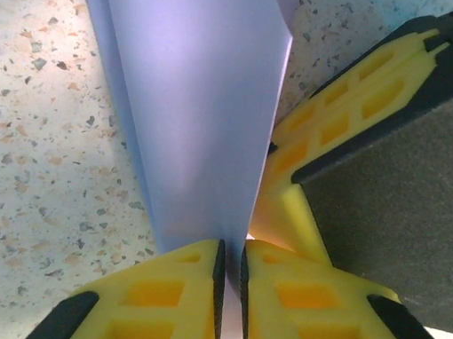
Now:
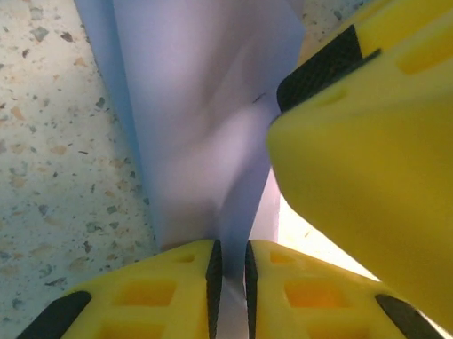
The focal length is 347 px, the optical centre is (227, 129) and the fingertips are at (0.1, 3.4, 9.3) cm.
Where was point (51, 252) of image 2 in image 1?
[50, 247]
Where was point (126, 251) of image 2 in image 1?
[114, 248]
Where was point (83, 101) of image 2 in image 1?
[76, 119]
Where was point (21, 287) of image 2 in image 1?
[25, 277]
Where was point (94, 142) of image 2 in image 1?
[85, 154]
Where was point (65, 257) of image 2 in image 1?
[61, 252]
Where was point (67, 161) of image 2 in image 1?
[63, 170]
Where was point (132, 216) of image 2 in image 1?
[119, 218]
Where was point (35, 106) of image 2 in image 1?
[36, 124]
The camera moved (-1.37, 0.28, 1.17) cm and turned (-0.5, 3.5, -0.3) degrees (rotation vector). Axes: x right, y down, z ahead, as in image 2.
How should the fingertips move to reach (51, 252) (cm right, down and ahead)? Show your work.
In image 1: (50, 247)
Lens distortion: small
Corrected for the turn = (50, 247) rotated by (0.5, -3.5, 0.3) degrees = (22, 247)
Shift in x = 22 - 51 = -29 px
Pixels from centre = 22 - 227 = -205 px
Depth = (focal length × move right - pixels from centre × move ahead) / shift = (347 × (-1.37) - (-205) × 1.17) / (-29) = (-475.39 - (-239.85)) / (-29) = -235.54 / (-29) = 8.1 cm
Right of the camera = (x - centre x) × depth / focal length = (51 - 227) × 8.1 / 347 = -4.1 cm
Down from the camera = (y - centre y) × depth / focal length = (252 - 129) × 8.1 / 347 = 2.9 cm
Offset = (right, down, depth) - fingertips = (-4.1, 2.9, 8.1) - (0.1, 3.4, 9.3) = (-4.2, -0.5, -1.2) cm
Between the fingers? maybe
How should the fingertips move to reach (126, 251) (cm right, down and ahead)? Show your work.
In image 1: (114, 248)
Lens distortion: small
Corrected for the turn = (114, 248) rotated by (0.5, -3.5, 0.3) degrees = (90, 247)
Shift in x = 90 - 126 = -36 px
Pixels from centre = 90 - 227 = -137 px
Depth = (focal length × move right - pixels from centre × move ahead) / shift = (347 × (-1.37) - (-137) × 1.17) / (-36) = (-475.39 - (-160.29)) / (-36) = -315.1 / (-36) = 8.8 cm
Right of the camera = (x - centre x) × depth / focal length = (126 - 227) × 8.8 / 347 = -2.6 cm
Down from the camera = (y - centre y) × depth / focal length = (251 - 129) × 8.8 / 347 = 3.1 cm
Offset = (right, down, depth) - fingertips = (-2.6, 3.1, 8.8) - (0.1, 3.4, 9.3) = (-2.7, -0.3, -0.5) cm
Between the fingers? maybe
